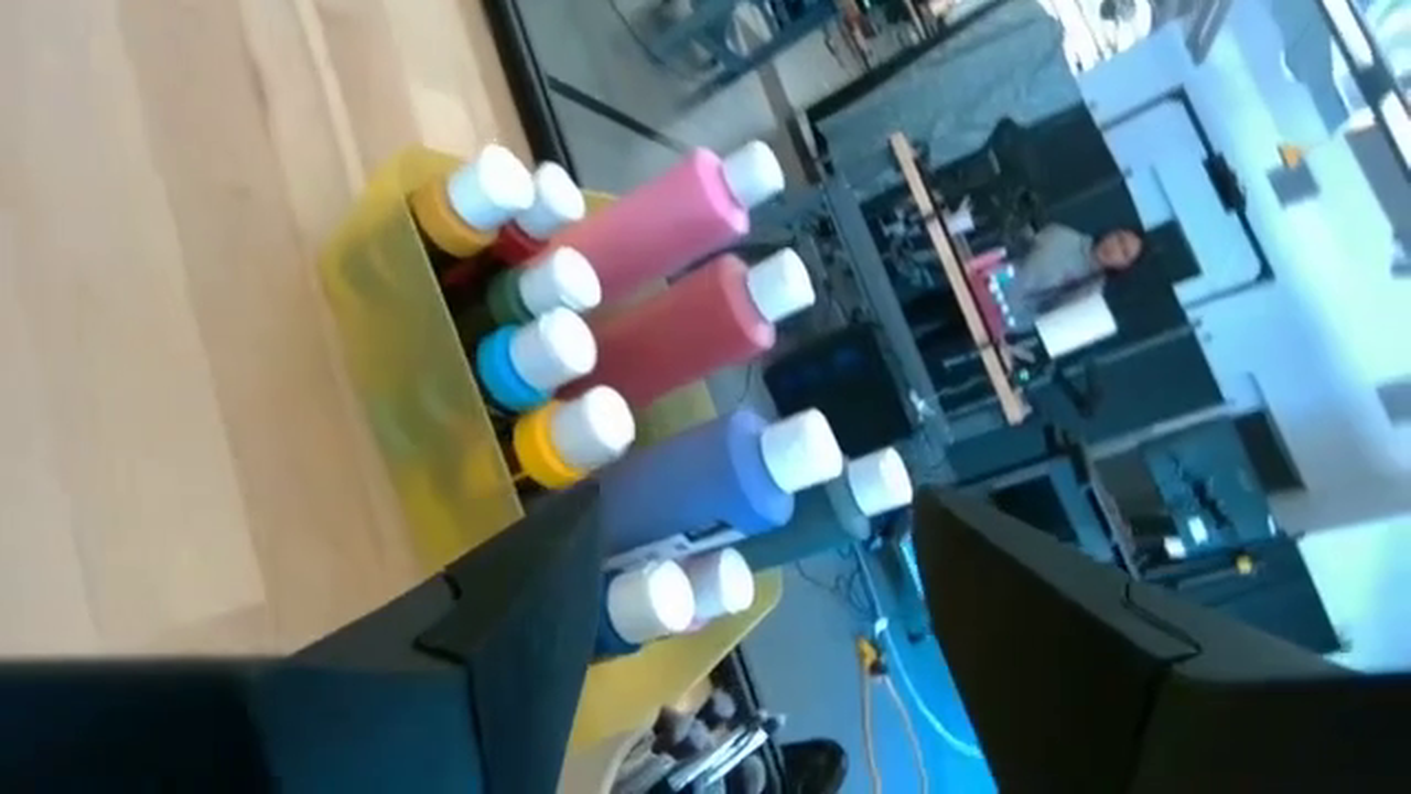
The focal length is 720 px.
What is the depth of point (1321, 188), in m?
3.199
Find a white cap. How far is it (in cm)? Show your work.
Location: (801, 451)
Edge pixels: (766, 466), (835, 437)
Apparent size = sqrt((835 - 766)^2 + (466 - 437)^2) = 75 px
Actual size ≈ 2.9 cm
Distance from the camera = focal length * actual size / apparent size = 720 * 2.9 / 75 = 27.8 cm
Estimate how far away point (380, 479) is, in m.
0.299
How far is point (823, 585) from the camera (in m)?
2.656
